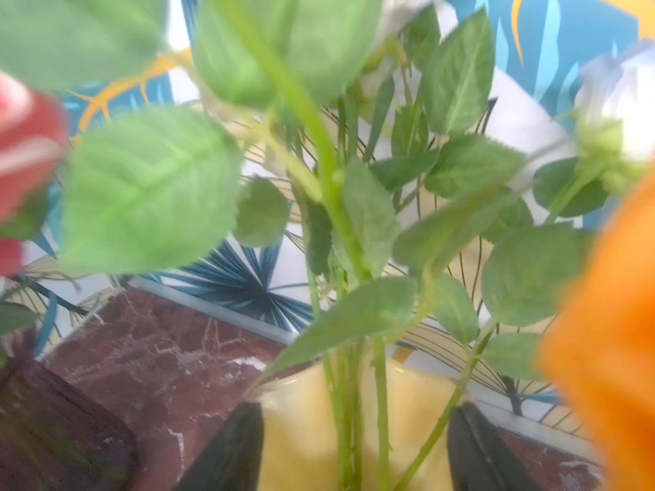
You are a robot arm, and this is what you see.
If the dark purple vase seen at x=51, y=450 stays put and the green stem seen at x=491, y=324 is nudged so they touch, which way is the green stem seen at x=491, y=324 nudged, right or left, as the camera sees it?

left

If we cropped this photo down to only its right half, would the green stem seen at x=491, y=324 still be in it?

yes

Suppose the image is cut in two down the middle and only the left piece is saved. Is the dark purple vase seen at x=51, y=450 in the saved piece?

yes

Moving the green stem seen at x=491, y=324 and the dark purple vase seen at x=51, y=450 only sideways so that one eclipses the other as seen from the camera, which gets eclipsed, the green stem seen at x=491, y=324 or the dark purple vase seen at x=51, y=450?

the dark purple vase

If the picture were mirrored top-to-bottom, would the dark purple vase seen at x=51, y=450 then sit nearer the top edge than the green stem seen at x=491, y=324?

yes

